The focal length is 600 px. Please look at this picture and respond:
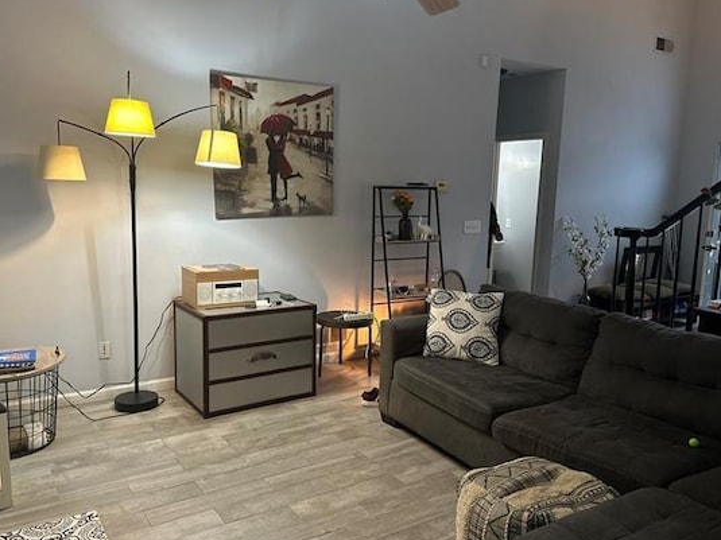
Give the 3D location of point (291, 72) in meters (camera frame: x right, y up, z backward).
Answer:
(-0.50, 1.45, -4.38)

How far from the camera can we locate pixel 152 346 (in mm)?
4102

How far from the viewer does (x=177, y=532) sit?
2.47 m

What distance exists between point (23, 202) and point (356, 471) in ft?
8.22

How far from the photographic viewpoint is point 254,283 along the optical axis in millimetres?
3900

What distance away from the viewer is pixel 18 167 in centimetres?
352

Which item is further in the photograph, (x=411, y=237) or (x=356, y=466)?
(x=411, y=237)

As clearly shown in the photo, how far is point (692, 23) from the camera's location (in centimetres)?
685

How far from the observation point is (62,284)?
12.3 ft

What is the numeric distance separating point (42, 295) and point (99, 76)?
141cm

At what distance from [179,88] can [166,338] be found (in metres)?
1.70

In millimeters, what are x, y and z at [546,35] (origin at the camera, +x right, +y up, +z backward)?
(1759, 2218, -5688)

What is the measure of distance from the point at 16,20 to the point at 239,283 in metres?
1.98

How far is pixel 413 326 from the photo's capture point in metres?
3.64

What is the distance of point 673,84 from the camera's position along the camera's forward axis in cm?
682

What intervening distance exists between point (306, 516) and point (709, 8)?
279 inches

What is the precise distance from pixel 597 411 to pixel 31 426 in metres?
2.93

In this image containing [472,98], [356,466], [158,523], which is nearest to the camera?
[158,523]

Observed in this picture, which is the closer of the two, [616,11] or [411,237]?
[411,237]

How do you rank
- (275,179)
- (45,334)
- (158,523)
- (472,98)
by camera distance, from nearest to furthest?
(158,523) < (45,334) < (275,179) < (472,98)

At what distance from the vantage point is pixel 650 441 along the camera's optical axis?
2420 mm

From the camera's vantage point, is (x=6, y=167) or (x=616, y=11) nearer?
(x=6, y=167)

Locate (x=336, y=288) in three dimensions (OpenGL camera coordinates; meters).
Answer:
(-0.20, -0.15, -4.84)
